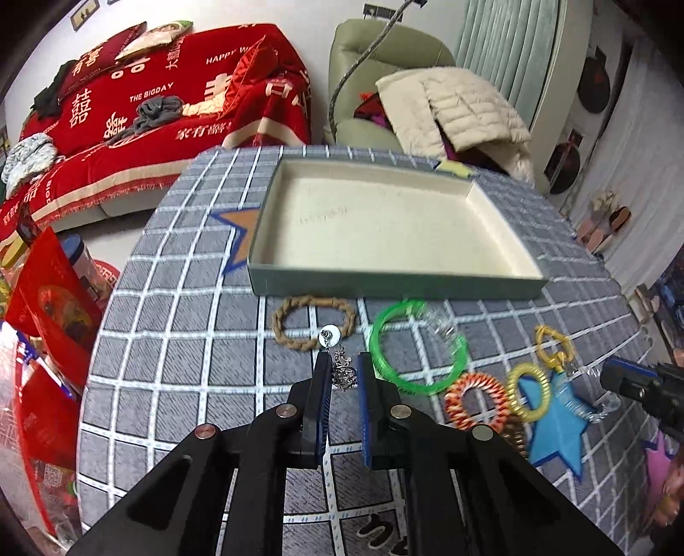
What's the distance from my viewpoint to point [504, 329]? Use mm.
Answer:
214 mm
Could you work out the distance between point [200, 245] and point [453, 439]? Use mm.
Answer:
262 mm
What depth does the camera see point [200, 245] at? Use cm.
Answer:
23.4 cm
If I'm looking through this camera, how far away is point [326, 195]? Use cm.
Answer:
31.0 cm
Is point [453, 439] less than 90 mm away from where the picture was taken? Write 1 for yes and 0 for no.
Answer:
1
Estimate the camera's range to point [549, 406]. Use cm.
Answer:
16.5 cm
